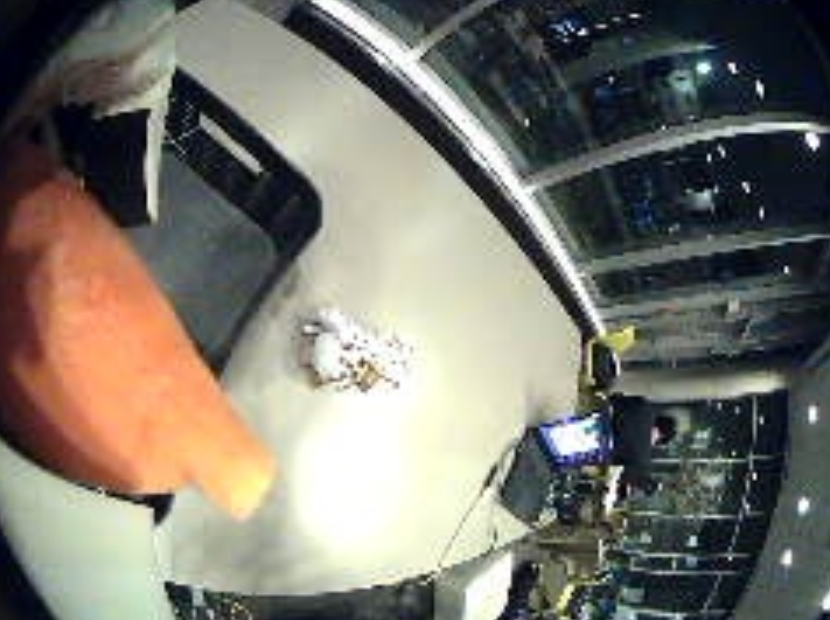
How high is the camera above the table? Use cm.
37.5 centimeters

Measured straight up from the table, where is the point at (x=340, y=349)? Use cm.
7.3 centimeters

